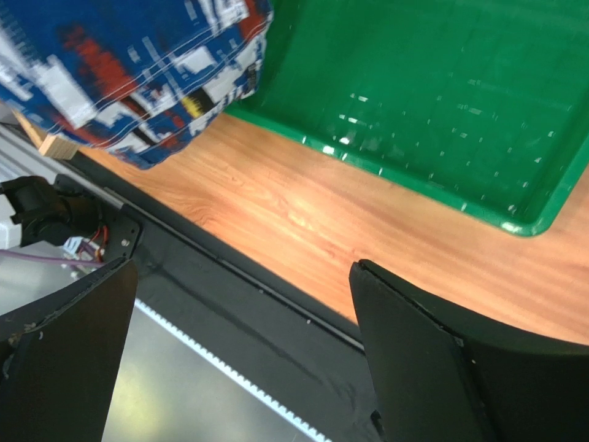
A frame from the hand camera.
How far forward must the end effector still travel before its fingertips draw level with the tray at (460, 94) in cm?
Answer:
Around 27.9 centimeters to go.
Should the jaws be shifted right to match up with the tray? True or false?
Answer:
True
